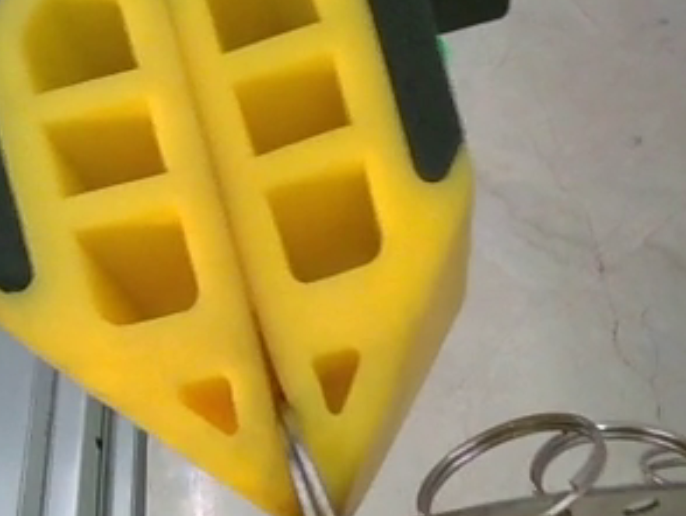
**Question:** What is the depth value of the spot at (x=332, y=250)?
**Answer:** About 9.7 centimetres from the camera.

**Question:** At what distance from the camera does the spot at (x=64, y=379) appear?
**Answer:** It's 31.1 centimetres away.

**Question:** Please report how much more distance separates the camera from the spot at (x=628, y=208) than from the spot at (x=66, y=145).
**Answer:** 21.2 centimetres, approximately.

